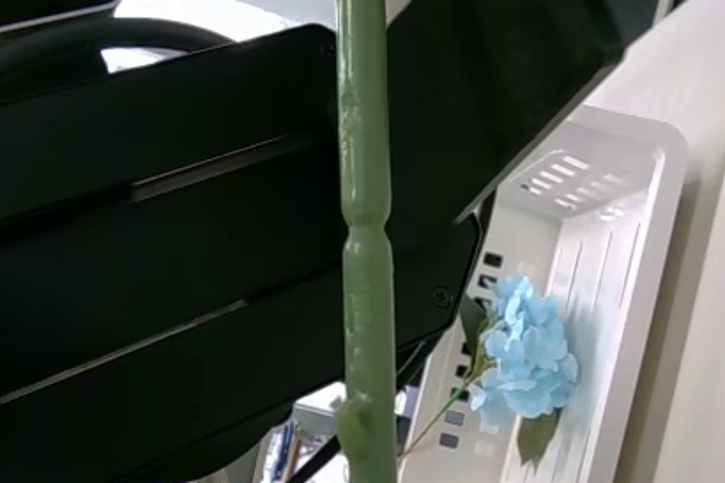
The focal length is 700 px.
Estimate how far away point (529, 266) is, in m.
0.755
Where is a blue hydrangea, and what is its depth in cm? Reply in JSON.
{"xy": [526, 349], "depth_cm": 59.9}
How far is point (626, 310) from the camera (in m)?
0.509
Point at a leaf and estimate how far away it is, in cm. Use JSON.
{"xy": [533, 439], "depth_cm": 66.5}
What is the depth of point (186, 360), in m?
0.116
